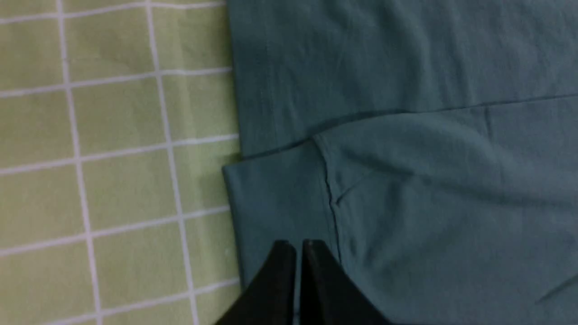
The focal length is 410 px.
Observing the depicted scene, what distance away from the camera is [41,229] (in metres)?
0.21

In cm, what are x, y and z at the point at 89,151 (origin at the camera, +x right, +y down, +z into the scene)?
(-10.8, -0.9, 22.1)

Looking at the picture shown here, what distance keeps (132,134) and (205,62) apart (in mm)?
59

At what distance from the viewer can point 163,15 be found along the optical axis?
238 mm

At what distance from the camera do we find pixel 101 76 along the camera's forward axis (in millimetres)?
227

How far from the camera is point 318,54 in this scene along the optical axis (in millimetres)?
253

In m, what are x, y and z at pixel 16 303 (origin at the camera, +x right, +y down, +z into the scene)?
(-0.137, 0.068, 0.204)

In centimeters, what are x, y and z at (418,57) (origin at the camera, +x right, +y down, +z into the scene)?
(8.3, -7.2, 26.6)

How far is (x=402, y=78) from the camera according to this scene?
0.26 metres

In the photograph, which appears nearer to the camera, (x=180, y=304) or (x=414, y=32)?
(x=180, y=304)

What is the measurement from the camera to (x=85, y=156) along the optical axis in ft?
0.72

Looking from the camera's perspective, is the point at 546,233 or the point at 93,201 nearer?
the point at 93,201

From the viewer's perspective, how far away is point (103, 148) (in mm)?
222

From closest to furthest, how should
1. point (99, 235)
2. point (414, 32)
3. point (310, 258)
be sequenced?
point (310, 258) → point (99, 235) → point (414, 32)

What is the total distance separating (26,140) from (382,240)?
0.671 feet

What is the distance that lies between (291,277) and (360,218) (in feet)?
0.52

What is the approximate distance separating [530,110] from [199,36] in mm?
222

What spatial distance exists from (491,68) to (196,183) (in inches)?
8.19

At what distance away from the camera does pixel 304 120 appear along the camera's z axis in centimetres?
24.6

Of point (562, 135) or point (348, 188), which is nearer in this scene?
point (348, 188)

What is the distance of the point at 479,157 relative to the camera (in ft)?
0.87

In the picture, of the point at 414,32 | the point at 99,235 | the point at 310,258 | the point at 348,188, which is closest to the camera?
the point at 310,258

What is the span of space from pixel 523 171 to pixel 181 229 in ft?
0.72
